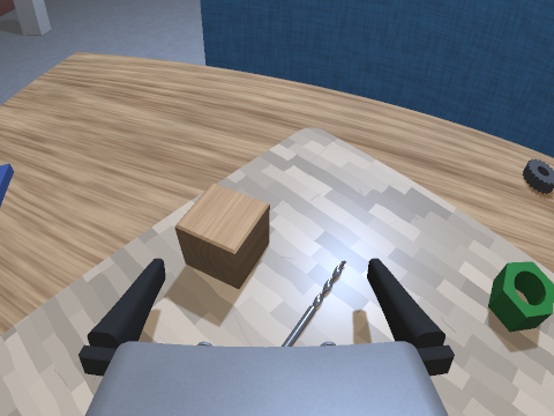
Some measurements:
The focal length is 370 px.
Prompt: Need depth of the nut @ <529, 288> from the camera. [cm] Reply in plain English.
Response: 16.8 cm.

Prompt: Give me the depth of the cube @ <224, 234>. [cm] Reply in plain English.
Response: Depth: 15.9 cm.

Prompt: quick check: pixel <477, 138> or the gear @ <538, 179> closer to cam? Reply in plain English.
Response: It looks like the gear @ <538, 179> is nearer.

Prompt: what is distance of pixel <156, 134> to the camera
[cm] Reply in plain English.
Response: Maybe 26.0 cm.

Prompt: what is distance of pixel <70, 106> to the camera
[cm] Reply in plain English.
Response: Pixel <70, 106> sits about 29.2 cm away.

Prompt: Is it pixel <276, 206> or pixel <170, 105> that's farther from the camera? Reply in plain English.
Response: Pixel <170, 105> is more distant.

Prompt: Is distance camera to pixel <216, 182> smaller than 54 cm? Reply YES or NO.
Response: YES.

